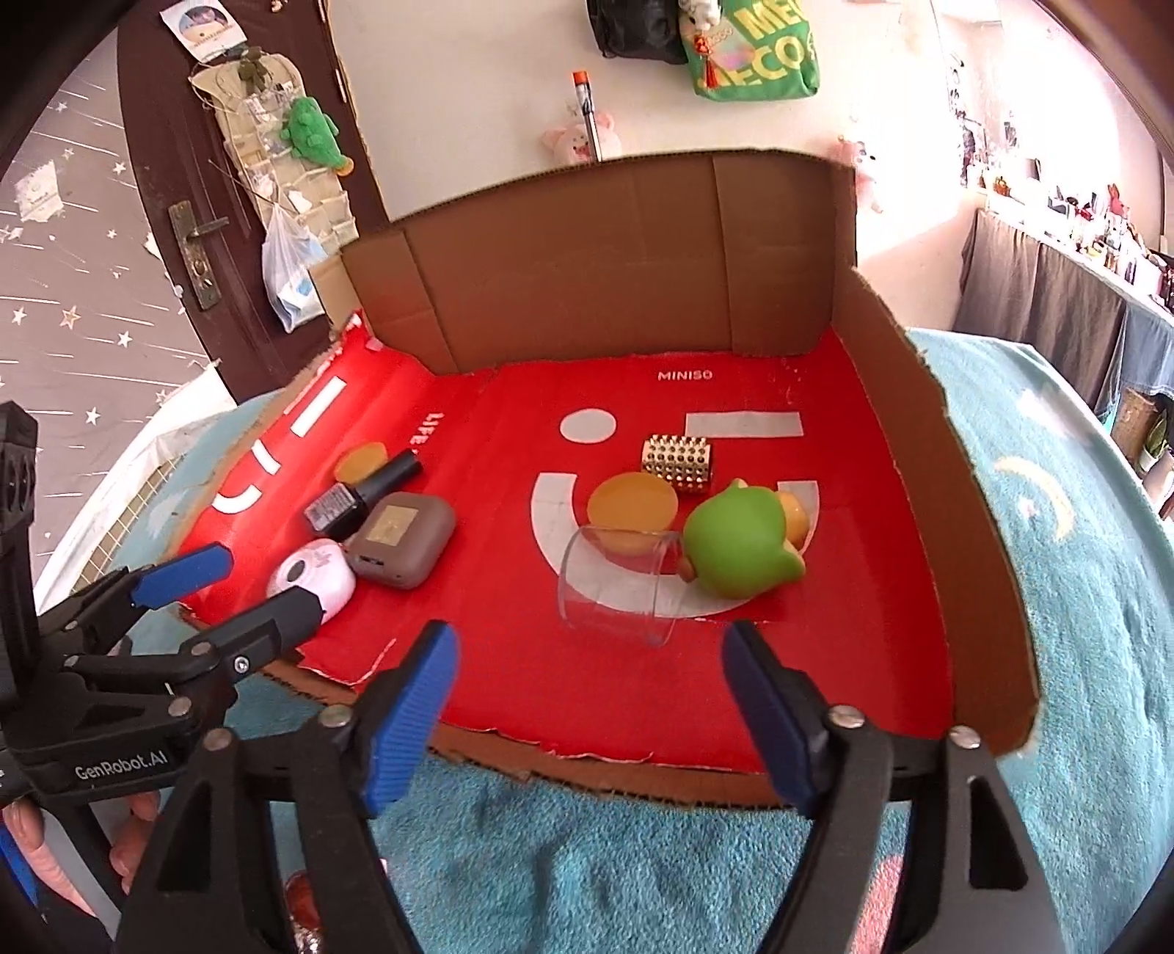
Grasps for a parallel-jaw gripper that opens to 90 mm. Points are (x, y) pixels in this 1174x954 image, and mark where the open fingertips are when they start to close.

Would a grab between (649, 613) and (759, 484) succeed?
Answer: Yes

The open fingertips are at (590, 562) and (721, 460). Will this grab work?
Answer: Yes

